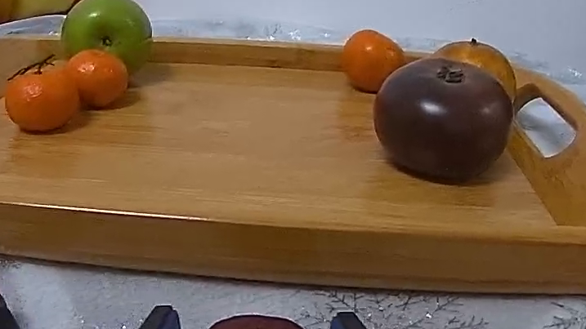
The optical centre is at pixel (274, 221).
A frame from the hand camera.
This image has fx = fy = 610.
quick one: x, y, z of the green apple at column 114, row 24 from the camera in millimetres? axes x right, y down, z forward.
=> (-86, -92, 354)
